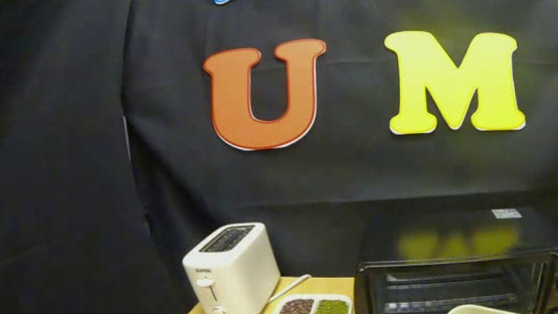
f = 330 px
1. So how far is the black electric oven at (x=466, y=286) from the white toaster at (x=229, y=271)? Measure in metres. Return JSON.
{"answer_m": 0.429}
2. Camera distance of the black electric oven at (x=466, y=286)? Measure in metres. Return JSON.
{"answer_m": 0.457}
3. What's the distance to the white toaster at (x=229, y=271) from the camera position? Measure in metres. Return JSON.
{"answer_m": 0.530}
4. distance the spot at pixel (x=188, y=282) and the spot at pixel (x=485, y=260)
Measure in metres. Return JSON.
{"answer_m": 0.812}
